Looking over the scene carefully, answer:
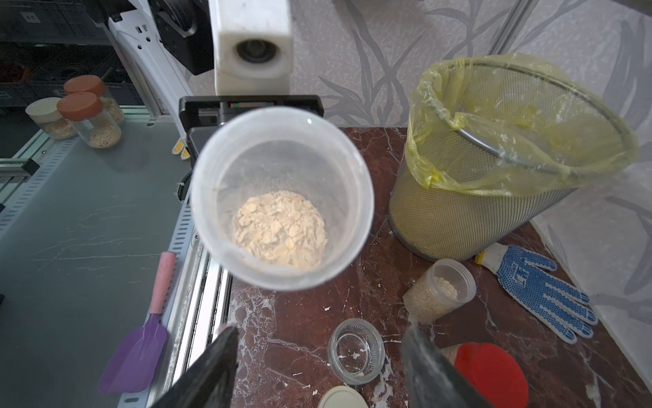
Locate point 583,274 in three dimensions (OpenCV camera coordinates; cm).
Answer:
(57.3, 13.8, 49.3)

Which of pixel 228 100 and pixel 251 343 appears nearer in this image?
pixel 228 100

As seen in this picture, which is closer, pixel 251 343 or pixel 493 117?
pixel 251 343

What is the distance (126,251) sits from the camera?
0.468m

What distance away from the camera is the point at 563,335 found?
1.373 feet

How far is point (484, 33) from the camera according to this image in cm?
64.3

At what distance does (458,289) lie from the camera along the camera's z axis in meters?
0.376

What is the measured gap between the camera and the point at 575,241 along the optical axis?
507 mm

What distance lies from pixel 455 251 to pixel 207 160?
0.487m

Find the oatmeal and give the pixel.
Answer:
[280,230]

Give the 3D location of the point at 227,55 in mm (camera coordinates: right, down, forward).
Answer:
(-40, -61, 100)

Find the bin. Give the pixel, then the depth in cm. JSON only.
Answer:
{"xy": [494, 211], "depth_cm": 34.2}

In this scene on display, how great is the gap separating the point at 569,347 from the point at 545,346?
45mm

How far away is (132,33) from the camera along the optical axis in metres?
0.341

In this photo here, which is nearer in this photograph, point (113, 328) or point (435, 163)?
point (435, 163)

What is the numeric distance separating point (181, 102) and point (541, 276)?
679 millimetres

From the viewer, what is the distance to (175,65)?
37.3 centimetres

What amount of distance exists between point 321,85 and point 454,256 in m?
0.584

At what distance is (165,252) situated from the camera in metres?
0.434
